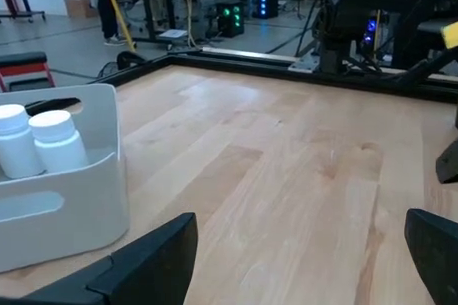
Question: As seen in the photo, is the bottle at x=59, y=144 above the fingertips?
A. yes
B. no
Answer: A.

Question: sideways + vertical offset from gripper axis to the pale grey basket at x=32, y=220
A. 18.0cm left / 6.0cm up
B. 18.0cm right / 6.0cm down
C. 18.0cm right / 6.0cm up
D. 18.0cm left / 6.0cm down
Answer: D.

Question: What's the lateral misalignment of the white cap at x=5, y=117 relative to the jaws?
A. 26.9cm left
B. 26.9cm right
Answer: A.

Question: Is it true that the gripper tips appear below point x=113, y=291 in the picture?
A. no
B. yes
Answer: A.

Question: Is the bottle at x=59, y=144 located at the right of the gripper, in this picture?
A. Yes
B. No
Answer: B.

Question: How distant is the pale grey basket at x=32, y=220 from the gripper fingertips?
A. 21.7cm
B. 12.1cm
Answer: A.

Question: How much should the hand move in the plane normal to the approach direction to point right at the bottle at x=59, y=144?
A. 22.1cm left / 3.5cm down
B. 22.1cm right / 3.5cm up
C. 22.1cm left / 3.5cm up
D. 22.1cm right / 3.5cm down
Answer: A.

